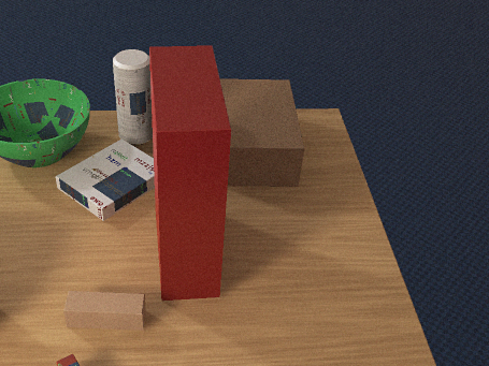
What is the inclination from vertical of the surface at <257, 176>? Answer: 0°
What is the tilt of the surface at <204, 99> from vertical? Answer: 90°
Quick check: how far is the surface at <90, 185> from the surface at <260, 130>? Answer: 9.6 inches
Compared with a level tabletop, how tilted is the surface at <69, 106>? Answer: 63°
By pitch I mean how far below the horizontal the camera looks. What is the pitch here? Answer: 40°
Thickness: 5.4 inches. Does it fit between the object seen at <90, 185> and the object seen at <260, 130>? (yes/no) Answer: No
